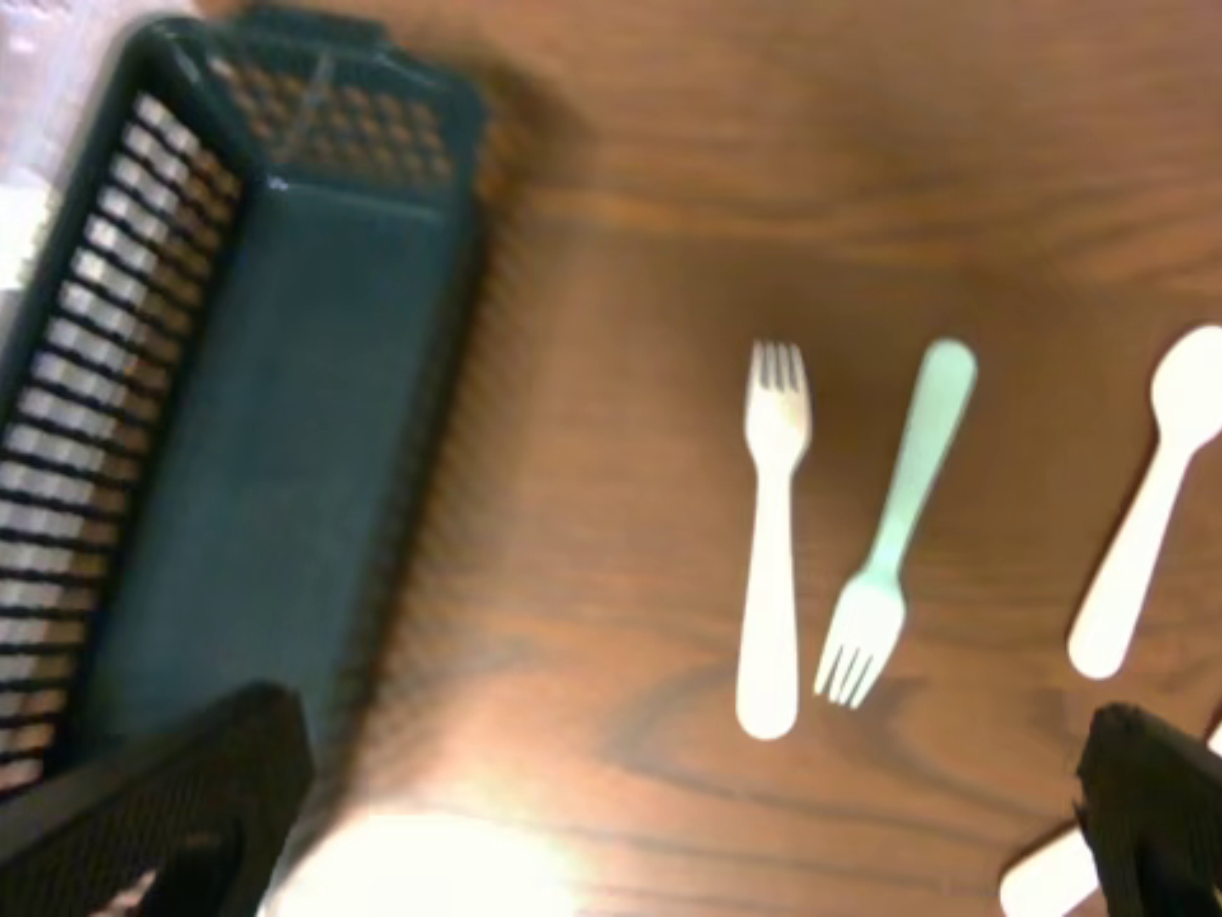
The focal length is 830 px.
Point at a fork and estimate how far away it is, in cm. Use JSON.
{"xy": [777, 390], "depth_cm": 35.3}
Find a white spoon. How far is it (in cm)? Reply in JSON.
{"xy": [1195, 378], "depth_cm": 35.7}
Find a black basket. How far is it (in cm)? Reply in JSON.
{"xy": [166, 543], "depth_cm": 32.7}
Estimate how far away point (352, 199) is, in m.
0.363
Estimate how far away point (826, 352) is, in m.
0.361
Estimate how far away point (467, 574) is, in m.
0.332
